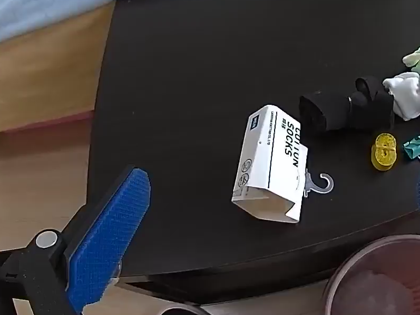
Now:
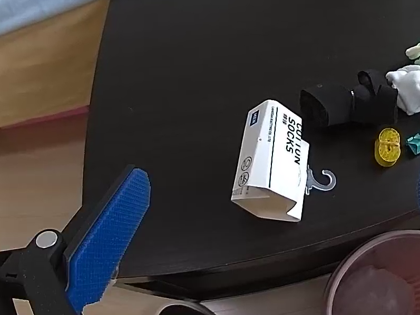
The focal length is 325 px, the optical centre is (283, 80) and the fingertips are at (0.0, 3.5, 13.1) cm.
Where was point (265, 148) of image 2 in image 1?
[265, 151]
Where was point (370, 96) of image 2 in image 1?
[367, 102]
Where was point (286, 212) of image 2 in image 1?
[285, 213]
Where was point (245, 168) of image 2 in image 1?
[245, 170]
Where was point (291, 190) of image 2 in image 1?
[289, 192]
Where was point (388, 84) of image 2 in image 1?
[384, 90]
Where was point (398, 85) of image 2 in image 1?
[394, 92]
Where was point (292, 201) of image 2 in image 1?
[291, 202]
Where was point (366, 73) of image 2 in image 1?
[363, 80]
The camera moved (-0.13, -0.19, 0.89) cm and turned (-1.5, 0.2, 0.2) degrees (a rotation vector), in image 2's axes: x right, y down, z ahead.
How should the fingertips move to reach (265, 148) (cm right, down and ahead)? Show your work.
In image 1: (265, 151)
Lens distortion: small
Without the rotation = (265, 151) rotated by (1.5, -0.2, -0.2) degrees = (264, 142)
Disparity in y = 142 - 148 = -6 px, too small to triangulate
Depth ≈ 19.3 cm
Right of the camera = (x - centre x) * depth / focal length = (265 - 283) * 19.3 / 325 = -1.1 cm
Down from the camera = (y - centre y) * depth / focal length = (148 - 80) * 19.3 / 325 = 4.0 cm
Offset = (right, down, depth) - fingertips = (-1.1, 4.0, 19.3) - (0.0, 3.5, 13.1) = (-1.1, 0.5, 6.2) cm
Would the fingertips close on that exact spot? no
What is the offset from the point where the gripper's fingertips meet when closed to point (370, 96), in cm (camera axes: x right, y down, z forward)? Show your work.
In image 1: (367, 102)
Lens distortion: small
Without the rotation = (367, 102) rotated by (1.5, -0.2, -0.2) degrees = (366, 93)
Disparity in x = 366 - 370 = -4 px, too small to triangulate
Depth ≈ 26.2 cm
Right of the camera ≈ 7.2 cm
Down from the camera ≈ 1.3 cm
Offset = (right, down, depth) - fingertips = (7.2, 1.3, 26.2) - (0.0, 3.5, 13.1) = (7.2, -2.2, 13.1) cm
Would the fingertips close on that exact spot? no
